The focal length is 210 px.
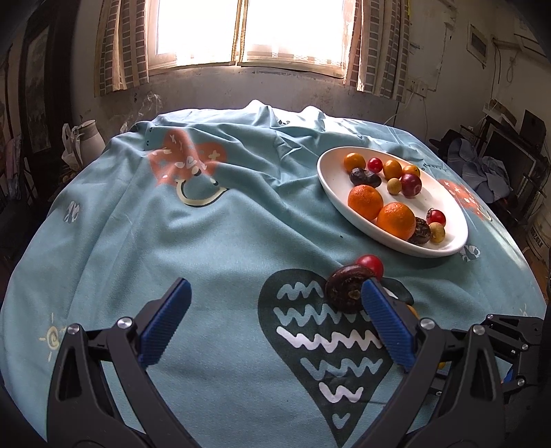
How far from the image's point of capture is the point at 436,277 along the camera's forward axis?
185 mm

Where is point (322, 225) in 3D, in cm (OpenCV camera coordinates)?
(5.0, 0.7, 22.4)

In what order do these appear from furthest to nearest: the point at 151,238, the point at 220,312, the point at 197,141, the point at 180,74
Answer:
the point at 180,74 → the point at 197,141 → the point at 151,238 → the point at 220,312

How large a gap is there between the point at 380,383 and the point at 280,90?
44.40 inches

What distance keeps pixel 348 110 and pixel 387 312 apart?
3.857 ft

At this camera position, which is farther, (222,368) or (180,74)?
(180,74)

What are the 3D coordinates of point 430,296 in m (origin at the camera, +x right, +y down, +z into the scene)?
(0.161, 0.080, 0.166)

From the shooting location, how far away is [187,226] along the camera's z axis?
0.211 meters

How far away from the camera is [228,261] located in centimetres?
18.8

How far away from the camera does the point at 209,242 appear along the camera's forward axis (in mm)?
207

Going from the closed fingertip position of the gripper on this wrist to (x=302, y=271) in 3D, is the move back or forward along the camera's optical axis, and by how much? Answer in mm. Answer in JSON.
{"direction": "forward", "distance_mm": 56}

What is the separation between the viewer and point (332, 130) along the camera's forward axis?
504 mm

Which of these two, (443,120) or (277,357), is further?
(443,120)

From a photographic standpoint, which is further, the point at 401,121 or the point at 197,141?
the point at 401,121

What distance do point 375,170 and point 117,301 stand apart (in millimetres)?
405

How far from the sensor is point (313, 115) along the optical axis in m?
0.535

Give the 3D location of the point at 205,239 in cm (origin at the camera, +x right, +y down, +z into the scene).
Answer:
(-7.2, 2.2, 20.9)

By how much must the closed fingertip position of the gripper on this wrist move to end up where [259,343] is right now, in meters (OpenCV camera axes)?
(-0.012, 0.058, 0.009)

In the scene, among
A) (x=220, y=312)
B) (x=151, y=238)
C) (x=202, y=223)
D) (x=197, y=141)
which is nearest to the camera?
(x=220, y=312)

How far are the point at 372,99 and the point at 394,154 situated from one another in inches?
32.03

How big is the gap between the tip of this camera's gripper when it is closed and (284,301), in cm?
5.0

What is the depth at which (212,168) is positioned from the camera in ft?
0.961

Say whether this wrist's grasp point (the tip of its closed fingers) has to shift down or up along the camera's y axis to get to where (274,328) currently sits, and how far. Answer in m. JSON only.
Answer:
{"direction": "down", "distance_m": 0.051}

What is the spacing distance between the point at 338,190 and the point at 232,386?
0.266 m

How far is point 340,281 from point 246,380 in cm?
10.4

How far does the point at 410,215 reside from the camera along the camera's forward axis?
7.66 inches

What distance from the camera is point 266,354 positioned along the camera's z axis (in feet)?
0.436
